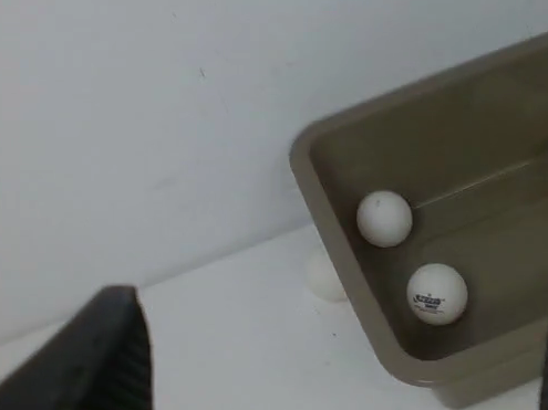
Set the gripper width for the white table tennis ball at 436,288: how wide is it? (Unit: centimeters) 3.8 centimeters.
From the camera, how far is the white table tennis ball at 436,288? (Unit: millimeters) 639 millimeters.
